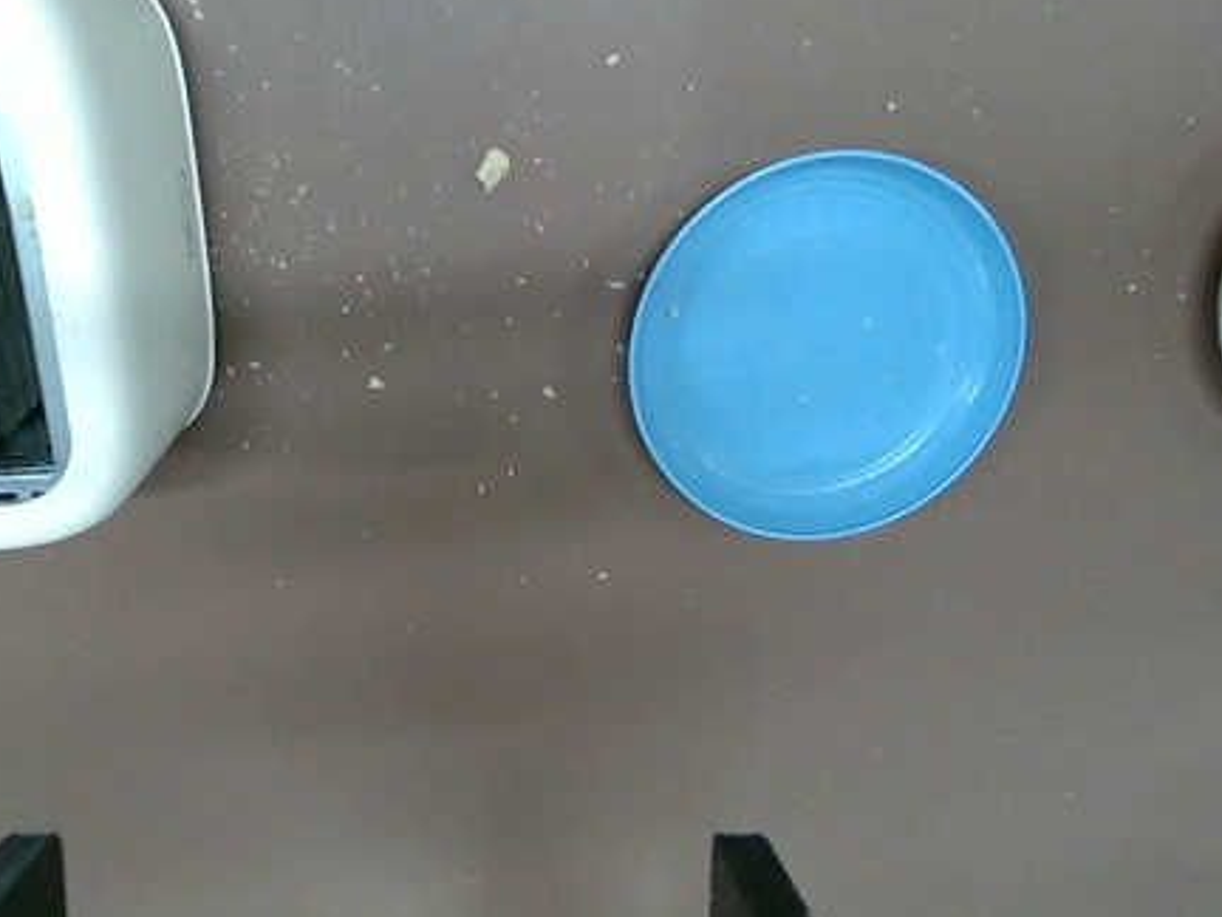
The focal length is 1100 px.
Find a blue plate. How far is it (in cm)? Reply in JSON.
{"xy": [830, 341], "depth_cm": 55.8}
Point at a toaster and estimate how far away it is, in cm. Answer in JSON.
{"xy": [128, 176], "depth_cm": 41.3}
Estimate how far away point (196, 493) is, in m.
0.583
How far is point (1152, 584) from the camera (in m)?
0.615
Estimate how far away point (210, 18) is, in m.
0.505
